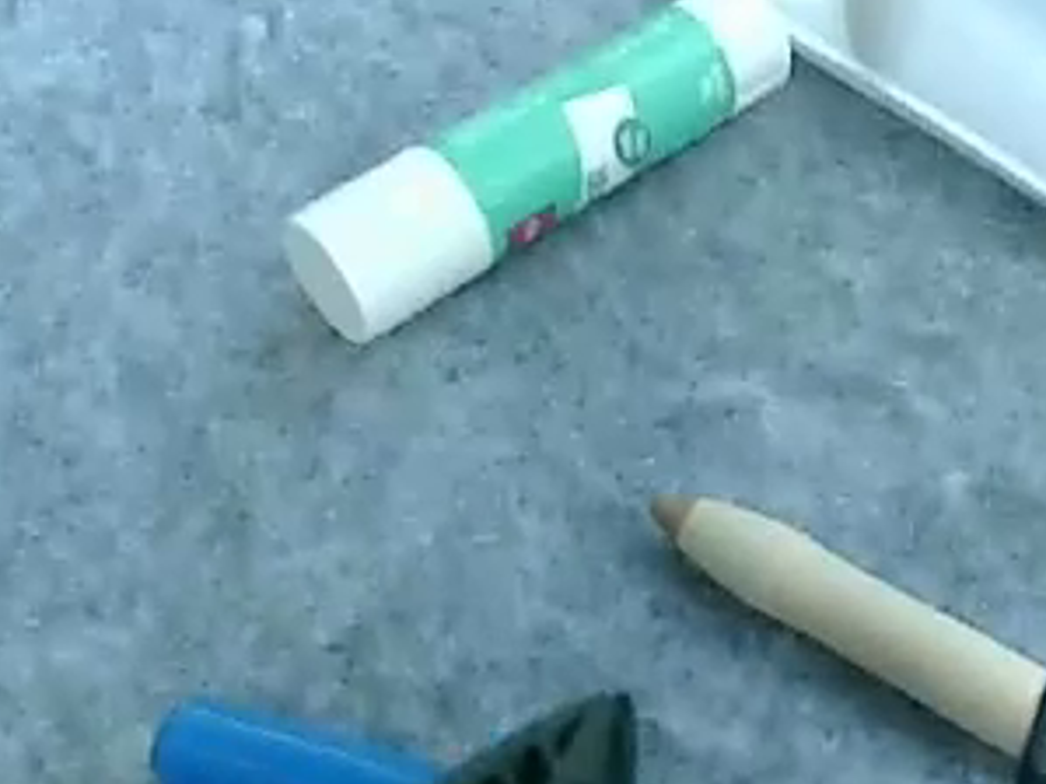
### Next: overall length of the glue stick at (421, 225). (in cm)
8.4 centimetres

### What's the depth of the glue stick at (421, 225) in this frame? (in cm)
21.5 centimetres

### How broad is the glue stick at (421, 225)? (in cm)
1.8 centimetres

